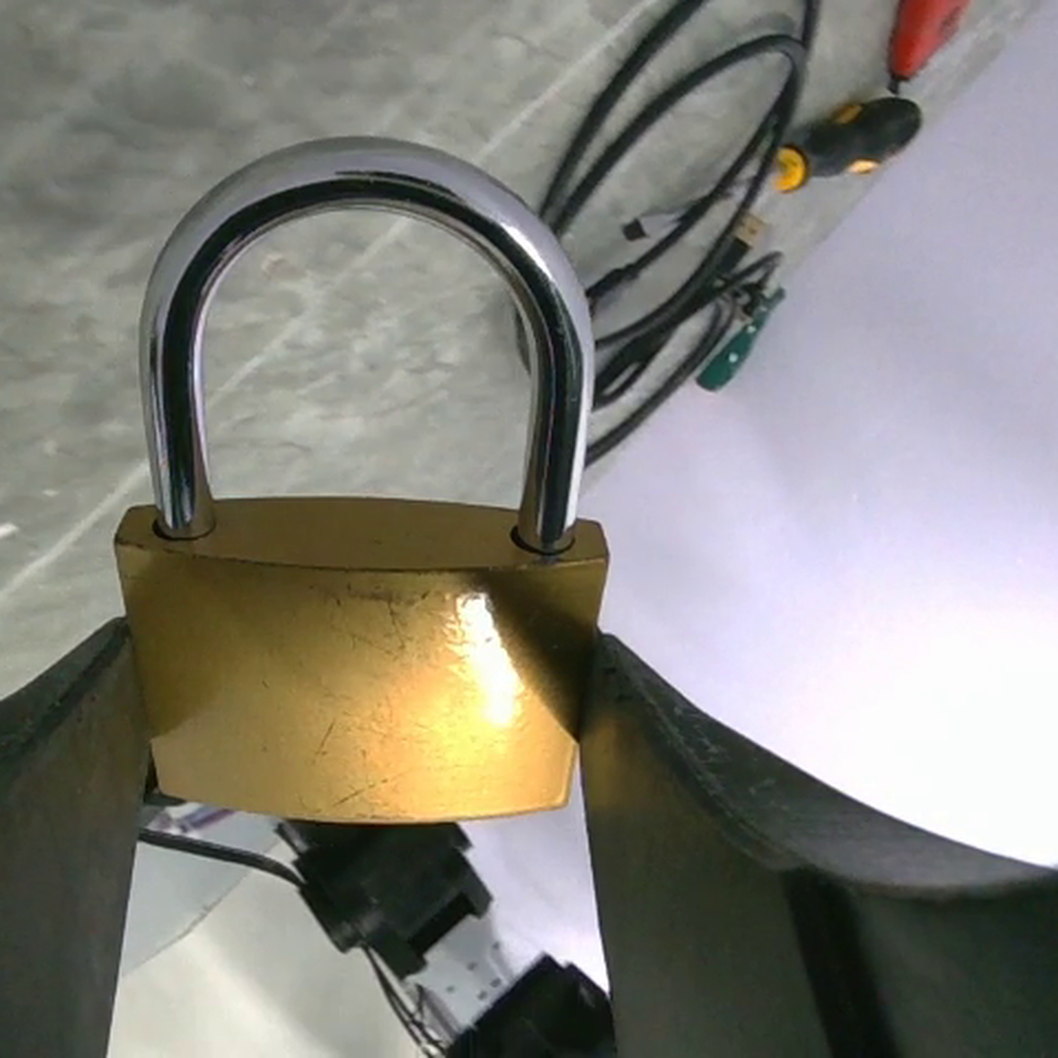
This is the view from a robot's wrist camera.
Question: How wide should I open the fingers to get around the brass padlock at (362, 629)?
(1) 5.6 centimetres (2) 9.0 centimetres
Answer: 1

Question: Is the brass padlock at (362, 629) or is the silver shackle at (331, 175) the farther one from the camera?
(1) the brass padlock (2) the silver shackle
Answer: 1

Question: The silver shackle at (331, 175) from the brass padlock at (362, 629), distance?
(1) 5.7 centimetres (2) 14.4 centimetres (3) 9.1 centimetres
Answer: 1

